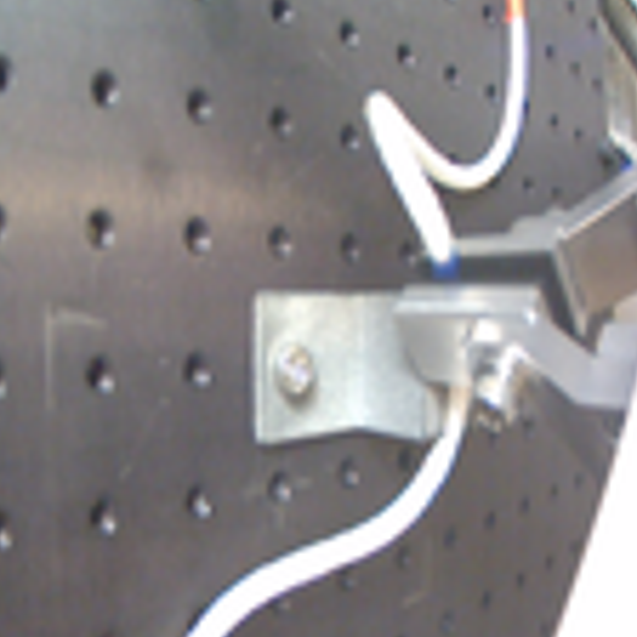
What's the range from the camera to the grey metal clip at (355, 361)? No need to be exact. ~17 cm
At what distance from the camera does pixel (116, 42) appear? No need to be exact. ~13 cm
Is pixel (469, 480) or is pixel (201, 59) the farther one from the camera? Pixel (469, 480)
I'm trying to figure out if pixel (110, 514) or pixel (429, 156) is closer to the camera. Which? Pixel (110, 514)
